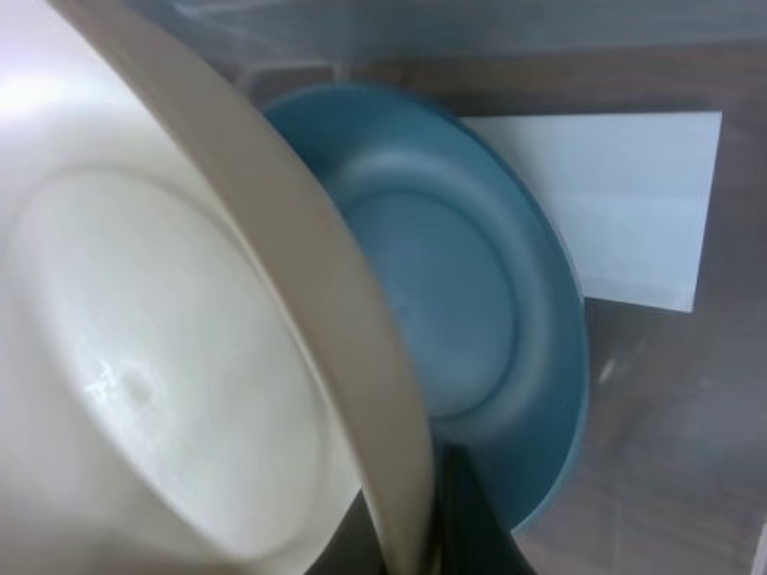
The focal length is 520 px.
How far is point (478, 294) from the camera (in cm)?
23.9
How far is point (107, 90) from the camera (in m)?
0.108
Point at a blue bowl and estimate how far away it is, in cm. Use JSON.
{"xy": [445, 218], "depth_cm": 23.7}
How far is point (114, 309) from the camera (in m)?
0.135
